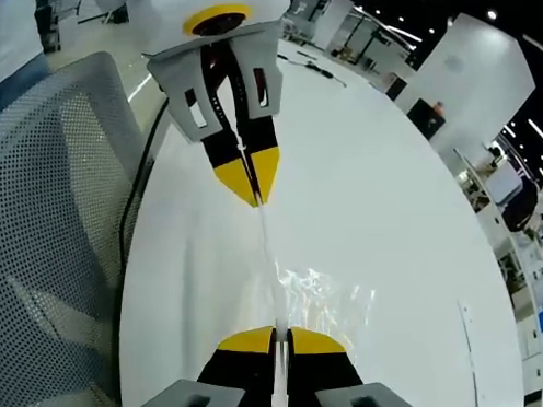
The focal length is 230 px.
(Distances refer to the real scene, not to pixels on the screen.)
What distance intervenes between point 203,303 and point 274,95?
7.37 inches

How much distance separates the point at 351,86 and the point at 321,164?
0.839 meters

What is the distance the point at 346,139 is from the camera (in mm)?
538

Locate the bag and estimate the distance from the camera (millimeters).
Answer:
[318, 291], 252 millimeters

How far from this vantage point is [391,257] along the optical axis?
33.9 centimetres

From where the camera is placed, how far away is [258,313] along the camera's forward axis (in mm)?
212

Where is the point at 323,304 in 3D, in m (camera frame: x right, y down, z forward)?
(0.059, 0.116, 0.243)

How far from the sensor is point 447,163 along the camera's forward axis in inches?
78.20

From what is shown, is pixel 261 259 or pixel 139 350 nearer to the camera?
pixel 139 350

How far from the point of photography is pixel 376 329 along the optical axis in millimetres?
244

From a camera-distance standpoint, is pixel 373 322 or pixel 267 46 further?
pixel 373 322

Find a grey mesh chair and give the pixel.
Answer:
(27, 253)

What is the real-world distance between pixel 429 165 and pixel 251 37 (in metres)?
0.934

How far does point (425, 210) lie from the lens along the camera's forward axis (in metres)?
0.502

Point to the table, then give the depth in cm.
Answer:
(389, 220), 39.9 cm

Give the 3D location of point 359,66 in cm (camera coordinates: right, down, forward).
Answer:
(215.0, -347.5, 474.3)

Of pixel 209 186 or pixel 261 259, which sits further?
pixel 209 186

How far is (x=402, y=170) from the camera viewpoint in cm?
58.8

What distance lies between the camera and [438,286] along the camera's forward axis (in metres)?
0.347

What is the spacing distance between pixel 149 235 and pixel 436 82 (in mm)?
2987
